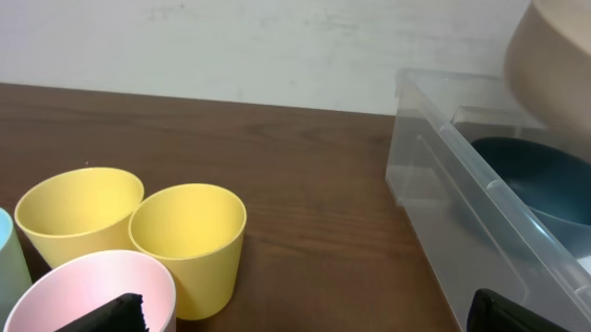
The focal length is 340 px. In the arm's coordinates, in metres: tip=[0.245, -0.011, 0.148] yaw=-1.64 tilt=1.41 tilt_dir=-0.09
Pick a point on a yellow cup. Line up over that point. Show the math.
Yellow cup: at (189, 220)
Spot straight below the gripper: below the image
Error right in the image ≈ -0.077 m
Error up in the image ≈ 0.150 m
Image right, in the arm's axes = (cos(yaw), sin(yaw)) = (cos(-1.64), sin(-1.64)) = (-0.069, -0.998)
Image up, in the arm's axes = (-sin(yaw), cos(yaw)) = (0.998, -0.069)
Move = error right · image right + error up · image up = -0.077 · (-0.069, -0.998) + 0.150 · (0.998, -0.069) = (0.155, 0.066) m
Target = tip + move = (0.245, -0.011) + (0.155, 0.066) = (0.400, 0.055) m
Length of the move = √(0.155² + 0.066²) = 0.168 m
Lined up before the move (within 0.02 m)? 0.168 ≥ 0.02, so no
